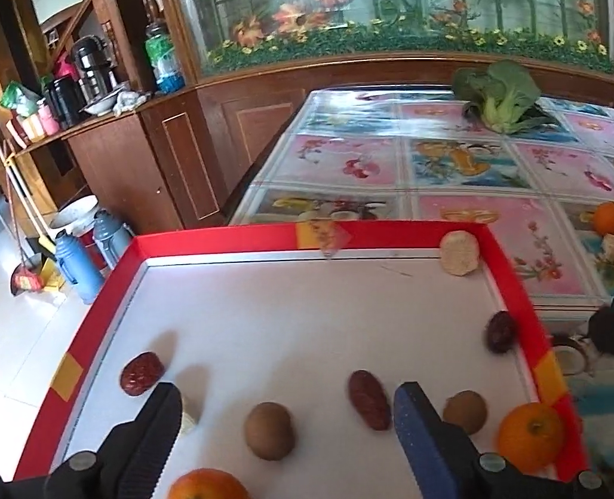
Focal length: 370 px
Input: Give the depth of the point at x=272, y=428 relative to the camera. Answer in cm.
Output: approx. 14.0 centimeters
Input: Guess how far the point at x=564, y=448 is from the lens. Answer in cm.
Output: approx. 11.6 centimeters
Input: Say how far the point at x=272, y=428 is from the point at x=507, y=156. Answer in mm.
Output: approx. 396 millimeters
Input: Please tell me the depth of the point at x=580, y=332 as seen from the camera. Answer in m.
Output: approx. 0.183 meters
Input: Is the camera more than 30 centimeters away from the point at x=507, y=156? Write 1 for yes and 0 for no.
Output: 1
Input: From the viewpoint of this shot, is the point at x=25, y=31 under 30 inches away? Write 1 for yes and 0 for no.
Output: 0
